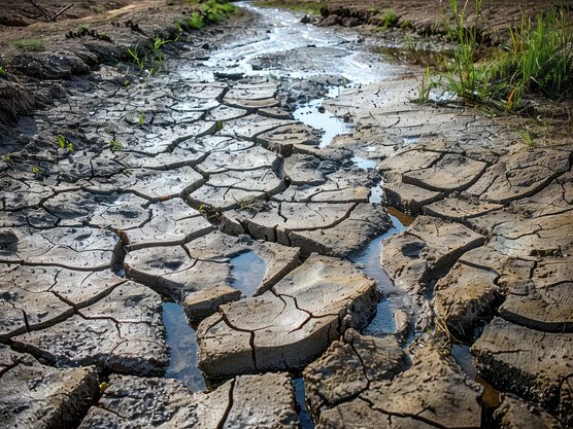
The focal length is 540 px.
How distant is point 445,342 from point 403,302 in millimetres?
340

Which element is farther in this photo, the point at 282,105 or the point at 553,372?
the point at 282,105

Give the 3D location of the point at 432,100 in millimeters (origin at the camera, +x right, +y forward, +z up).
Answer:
(1402, 5188, 1100)

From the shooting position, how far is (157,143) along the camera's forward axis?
175 inches

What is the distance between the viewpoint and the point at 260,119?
493 centimetres

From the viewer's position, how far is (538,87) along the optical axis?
4.97 meters

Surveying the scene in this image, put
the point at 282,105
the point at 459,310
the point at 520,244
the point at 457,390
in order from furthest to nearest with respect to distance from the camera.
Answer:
the point at 282,105 > the point at 520,244 > the point at 459,310 > the point at 457,390

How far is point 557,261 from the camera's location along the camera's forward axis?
2.62 m

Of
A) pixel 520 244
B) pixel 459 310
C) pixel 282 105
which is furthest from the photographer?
pixel 282 105

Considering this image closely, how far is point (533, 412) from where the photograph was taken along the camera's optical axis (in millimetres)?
1942

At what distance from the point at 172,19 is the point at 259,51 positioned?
2.25 meters

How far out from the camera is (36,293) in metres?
2.66

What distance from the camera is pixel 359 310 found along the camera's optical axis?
98.2 inches

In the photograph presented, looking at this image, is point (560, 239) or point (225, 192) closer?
point (560, 239)

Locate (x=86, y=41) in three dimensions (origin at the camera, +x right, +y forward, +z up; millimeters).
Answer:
(-2536, 6772, 2190)

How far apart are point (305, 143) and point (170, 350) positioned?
7.74 ft

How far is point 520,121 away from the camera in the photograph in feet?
14.4

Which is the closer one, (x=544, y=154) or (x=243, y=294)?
(x=243, y=294)

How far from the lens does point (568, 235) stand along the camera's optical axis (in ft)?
9.28

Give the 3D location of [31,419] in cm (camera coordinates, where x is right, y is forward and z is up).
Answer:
(-95, 199, -76)

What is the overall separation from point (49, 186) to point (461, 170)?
282cm

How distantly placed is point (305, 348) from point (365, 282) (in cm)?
51

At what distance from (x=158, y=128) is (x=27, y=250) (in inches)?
80.4
